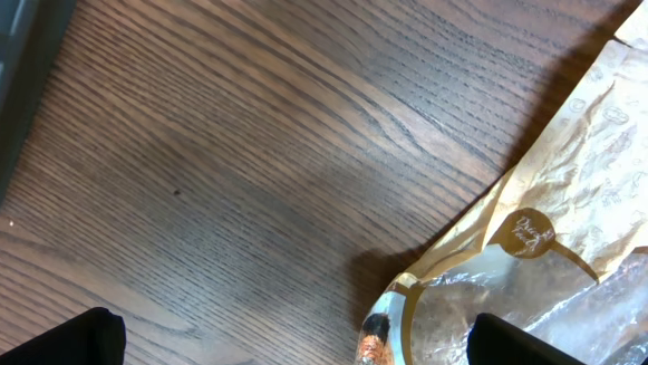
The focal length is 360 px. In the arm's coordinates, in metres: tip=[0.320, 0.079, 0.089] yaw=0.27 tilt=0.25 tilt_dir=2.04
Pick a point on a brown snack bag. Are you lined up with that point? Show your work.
Brown snack bag: at (538, 261)
Where the gripper would land: (300, 226)
Error right in the image ≈ 0.105 m
Error up in the image ≈ -0.005 m
Image right, in the arm's axes = (cos(yaw), sin(yaw)) = (cos(0.27), sin(0.27)) = (0.964, 0.267)
Image up, in the arm's axes = (-sin(yaw), cos(yaw)) = (-0.267, 0.964)
Move = error right · image right + error up · image up = 0.105 · (0.964, 0.267) + (-0.005) · (-0.267, 0.964) = (0.103, 0.023) m
Target = tip + move = (0.320, 0.079) + (0.103, 0.023) = (0.423, 0.102) m
Distance to move = √(0.103² + 0.023²) = 0.106 m
Lined up (within 0.02 m)? 0.106 ≥ 0.02, so no
